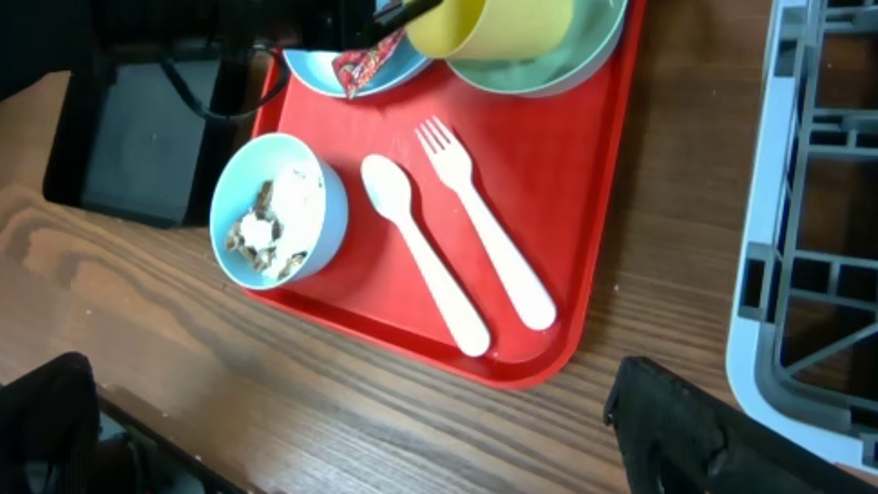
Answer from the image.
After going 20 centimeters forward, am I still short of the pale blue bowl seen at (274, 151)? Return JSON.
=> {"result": true}
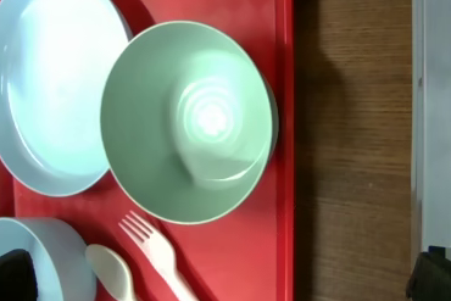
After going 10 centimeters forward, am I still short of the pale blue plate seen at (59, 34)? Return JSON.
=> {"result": true}
